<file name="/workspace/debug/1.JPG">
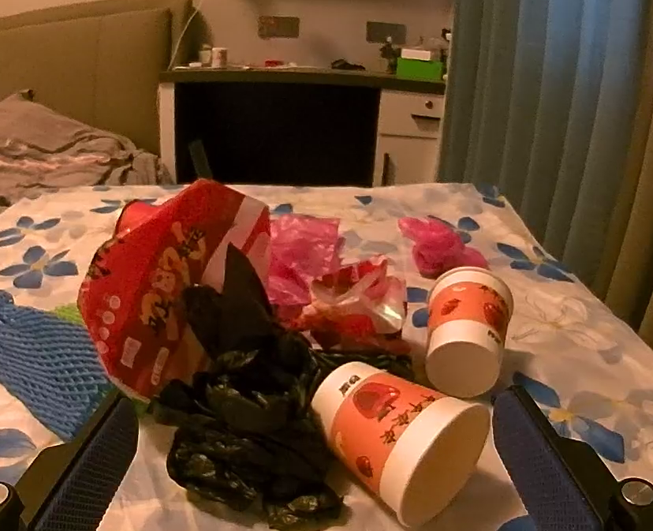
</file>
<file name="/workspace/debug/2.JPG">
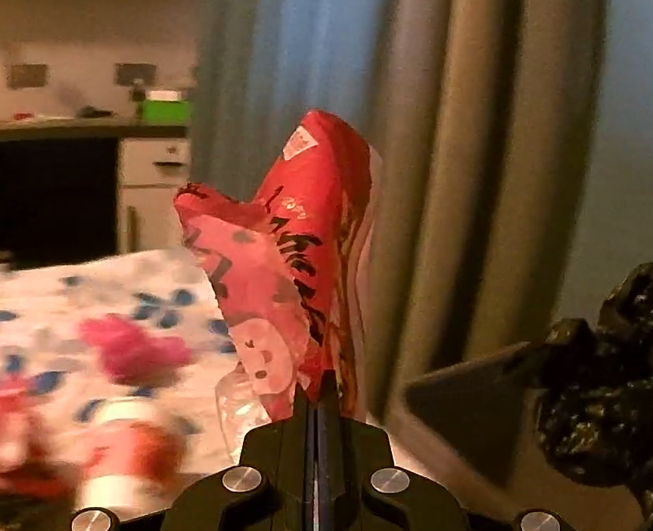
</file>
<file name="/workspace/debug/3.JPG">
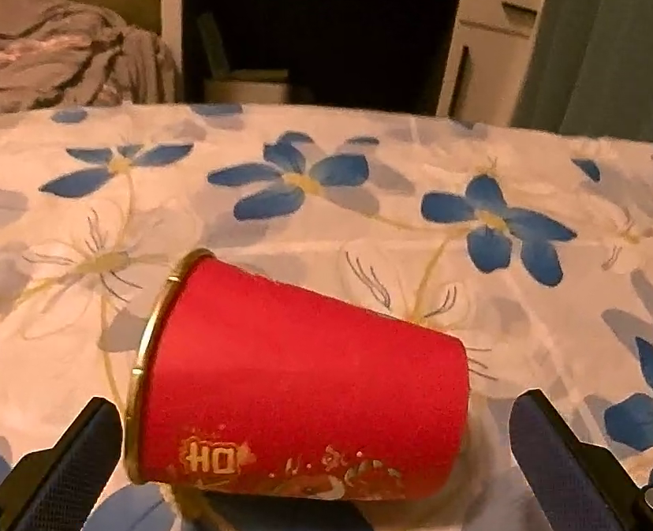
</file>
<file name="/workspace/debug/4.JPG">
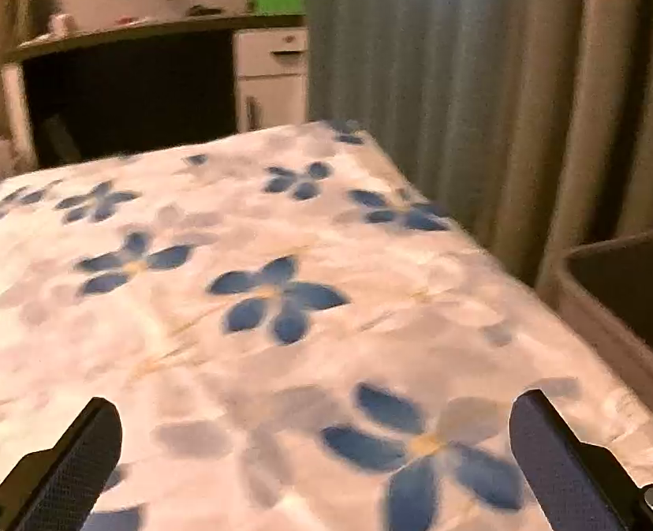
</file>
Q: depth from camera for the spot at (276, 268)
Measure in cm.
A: 39
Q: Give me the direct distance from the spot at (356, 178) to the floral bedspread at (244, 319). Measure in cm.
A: 28
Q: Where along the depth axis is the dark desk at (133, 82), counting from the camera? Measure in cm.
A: 146
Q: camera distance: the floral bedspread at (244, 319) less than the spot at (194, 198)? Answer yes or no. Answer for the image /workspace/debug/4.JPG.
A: Yes.
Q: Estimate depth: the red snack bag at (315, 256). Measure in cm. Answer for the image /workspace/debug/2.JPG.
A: 13
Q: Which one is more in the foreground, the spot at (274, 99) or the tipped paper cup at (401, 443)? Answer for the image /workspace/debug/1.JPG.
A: tipped paper cup at (401, 443)
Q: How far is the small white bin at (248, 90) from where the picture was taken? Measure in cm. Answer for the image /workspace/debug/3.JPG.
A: 131
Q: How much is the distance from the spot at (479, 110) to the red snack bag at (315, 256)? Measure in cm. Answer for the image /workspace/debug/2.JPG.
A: 38
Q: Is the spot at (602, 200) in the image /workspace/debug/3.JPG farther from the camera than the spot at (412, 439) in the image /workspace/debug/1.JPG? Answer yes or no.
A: Yes.
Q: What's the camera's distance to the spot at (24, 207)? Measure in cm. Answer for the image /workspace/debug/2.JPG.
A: 141
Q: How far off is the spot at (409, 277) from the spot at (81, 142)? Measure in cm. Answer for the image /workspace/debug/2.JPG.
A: 123
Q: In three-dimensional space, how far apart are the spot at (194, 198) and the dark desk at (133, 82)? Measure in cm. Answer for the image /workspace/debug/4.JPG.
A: 121
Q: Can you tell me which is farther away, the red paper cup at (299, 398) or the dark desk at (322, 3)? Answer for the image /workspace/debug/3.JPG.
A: dark desk
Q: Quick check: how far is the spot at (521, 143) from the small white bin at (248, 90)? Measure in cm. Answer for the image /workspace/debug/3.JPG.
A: 108
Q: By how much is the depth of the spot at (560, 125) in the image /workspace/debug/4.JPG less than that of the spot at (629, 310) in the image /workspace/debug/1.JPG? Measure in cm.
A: 12
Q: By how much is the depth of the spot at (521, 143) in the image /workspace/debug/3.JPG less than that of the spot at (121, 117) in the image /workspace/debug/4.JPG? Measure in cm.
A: 115
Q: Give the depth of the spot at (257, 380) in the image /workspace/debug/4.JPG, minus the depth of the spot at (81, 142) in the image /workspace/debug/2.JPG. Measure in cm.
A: -107
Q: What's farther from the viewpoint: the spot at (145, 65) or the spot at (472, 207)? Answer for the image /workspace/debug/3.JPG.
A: spot at (145, 65)
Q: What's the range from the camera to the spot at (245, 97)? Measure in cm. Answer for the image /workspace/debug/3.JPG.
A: 132
